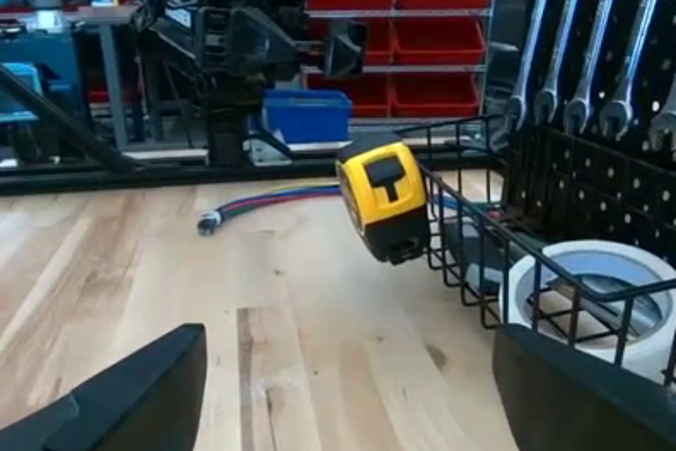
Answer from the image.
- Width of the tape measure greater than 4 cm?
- yes
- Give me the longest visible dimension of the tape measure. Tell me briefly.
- About 9.6 cm, I think.
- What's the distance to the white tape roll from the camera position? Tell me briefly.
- About 34.3 cm from the camera.
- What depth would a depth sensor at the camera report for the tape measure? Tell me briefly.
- Estimated at 38.3 cm.
